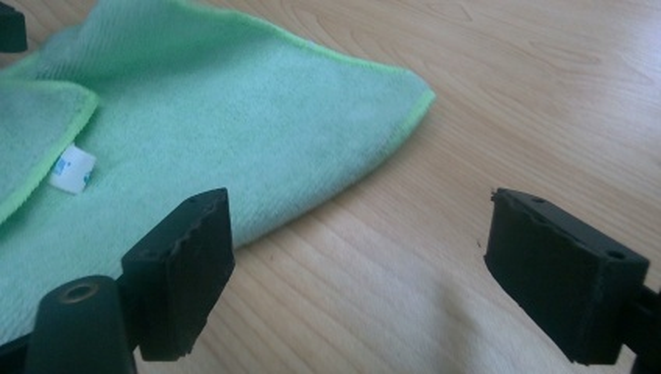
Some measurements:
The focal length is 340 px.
Tell me the distance from the viewpoint to the small white tag. Tell me briefly.
Approximately 16 cm.
For the log: distance between the cloth at x=217, y=117 and the small white tag at x=72, y=169? Answer in a sentence.
I'd say 7 cm.
With the gripper opened to 4 cm, will the small white tag fit between the fingers?
Yep.
So how far away from us is the cloth in this picture? Tell me briefly.
Somewhere near 18 cm.
